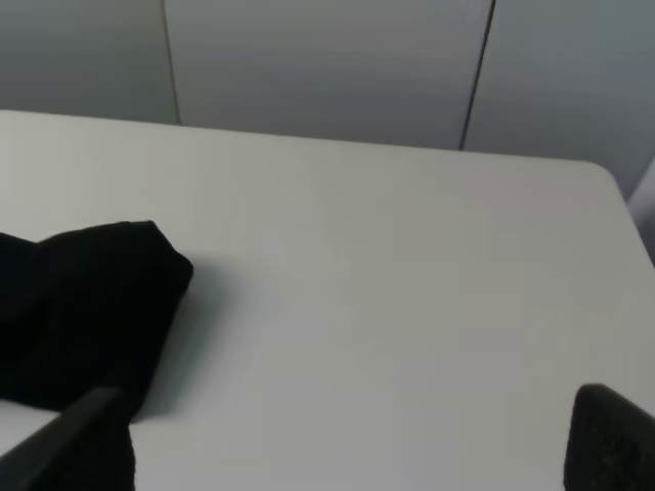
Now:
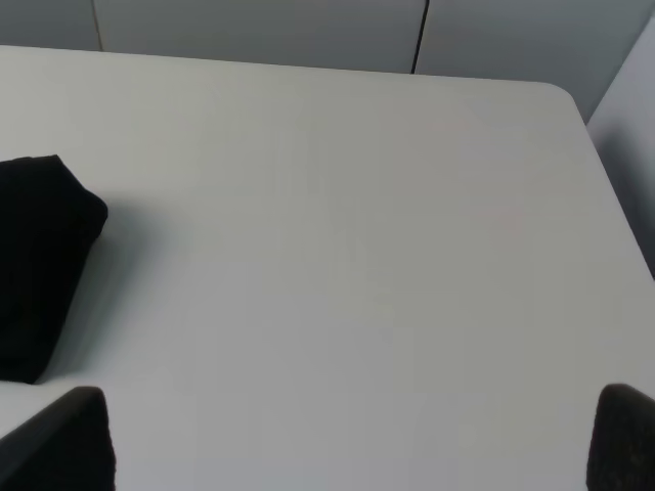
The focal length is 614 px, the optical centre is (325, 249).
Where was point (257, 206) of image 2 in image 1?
[323, 270]
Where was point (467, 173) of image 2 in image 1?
[515, 246]
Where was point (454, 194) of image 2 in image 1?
[503, 266]
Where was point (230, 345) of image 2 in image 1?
[299, 396]
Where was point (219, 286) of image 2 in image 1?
[289, 342]
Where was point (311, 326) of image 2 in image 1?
[371, 382]
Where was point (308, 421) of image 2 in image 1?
[369, 470]
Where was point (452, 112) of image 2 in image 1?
[501, 189]
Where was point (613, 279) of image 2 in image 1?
[654, 351]
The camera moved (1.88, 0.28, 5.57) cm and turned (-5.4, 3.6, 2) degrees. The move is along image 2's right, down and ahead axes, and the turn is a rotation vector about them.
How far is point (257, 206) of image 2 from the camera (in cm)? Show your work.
Same point in image 1: (323, 270)
Lens distortion: small
Without the rotation = (323, 270) rotated by (5.4, -3.6, -2) degrees = (284, 213)
Shift in x = 284 - 257 = 27 px
Pixels from centre = 284 - 325 = -41 px
Depth = (focal length · move right - pixels from centre · move ahead) / shift = (614 · 1.88 - (-41) · 5.57) / 27 = (1154.32 - (-228.37)) / 27 = 1382.69 / 27 = 51.2 cm
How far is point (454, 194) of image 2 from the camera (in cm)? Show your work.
Same point in image 1: (503, 266)
Lens distortion: small
Without the rotation = (503, 266) rotated by (5.4, -3.6, -2) degrees = (462, 203)
Shift in y = 203 - 194 = 9 px, too small to triangulate
Estimated depth ≈ 54.1 cm
